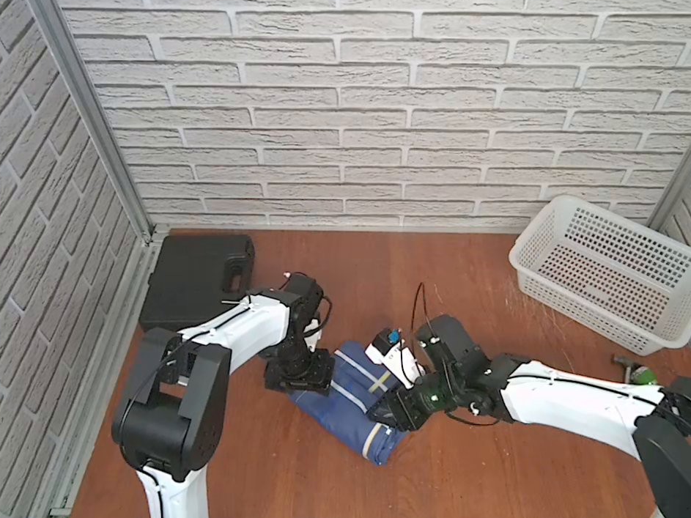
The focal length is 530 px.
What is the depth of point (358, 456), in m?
0.874
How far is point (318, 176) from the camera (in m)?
1.159
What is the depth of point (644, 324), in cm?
106.8
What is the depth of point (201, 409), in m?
0.517
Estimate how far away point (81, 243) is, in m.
1.001
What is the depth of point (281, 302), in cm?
71.7
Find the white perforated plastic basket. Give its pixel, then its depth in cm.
(638, 289), 112.0 cm
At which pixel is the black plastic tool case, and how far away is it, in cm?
(192, 273), 107.1 cm
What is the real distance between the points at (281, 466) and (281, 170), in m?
0.609
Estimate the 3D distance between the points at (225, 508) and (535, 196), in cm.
89.7
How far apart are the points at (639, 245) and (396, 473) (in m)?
0.696
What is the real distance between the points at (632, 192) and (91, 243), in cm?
115.1
